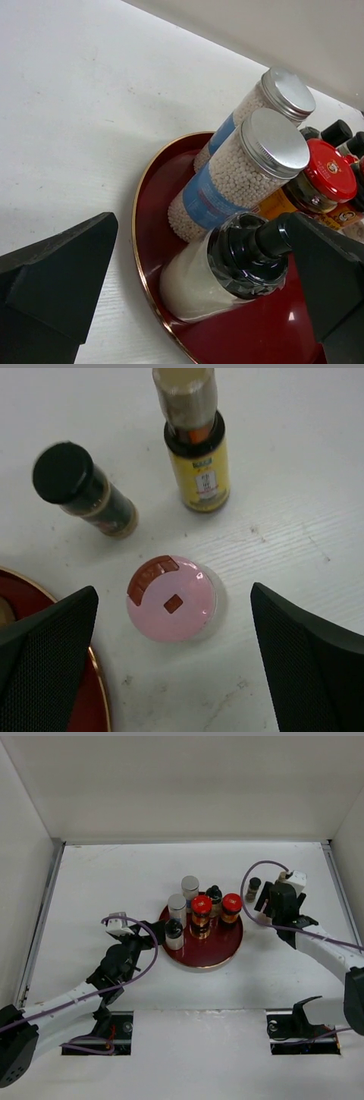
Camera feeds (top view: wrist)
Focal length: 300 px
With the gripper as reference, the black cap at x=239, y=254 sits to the right.
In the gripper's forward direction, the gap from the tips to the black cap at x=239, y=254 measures 0.5 centimeters.
